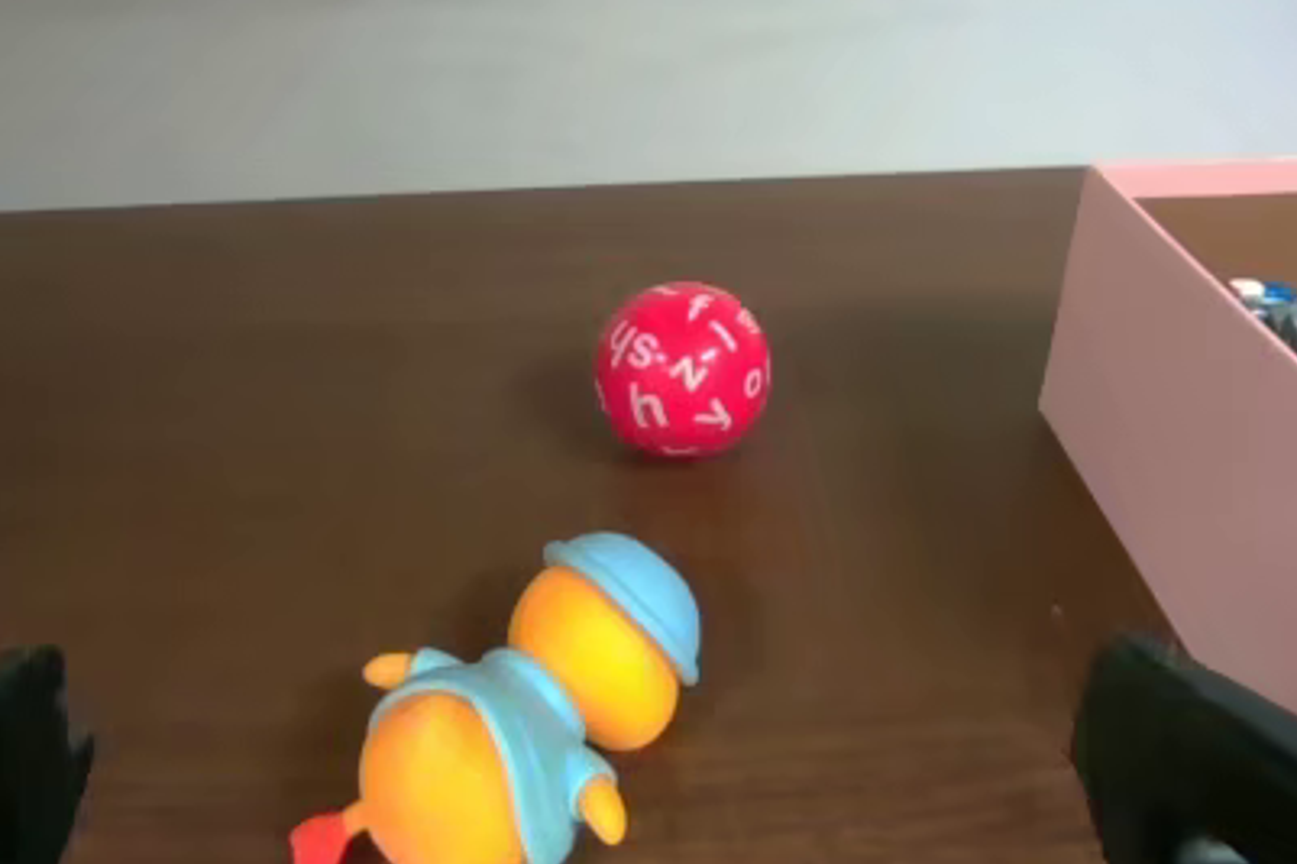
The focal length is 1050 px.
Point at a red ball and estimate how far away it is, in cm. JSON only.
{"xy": [680, 370], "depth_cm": 37.0}
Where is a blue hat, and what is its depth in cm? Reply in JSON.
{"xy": [635, 593], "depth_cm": 28.0}
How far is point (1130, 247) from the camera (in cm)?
35.1
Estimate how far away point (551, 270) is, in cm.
55.1
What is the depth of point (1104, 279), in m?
0.373
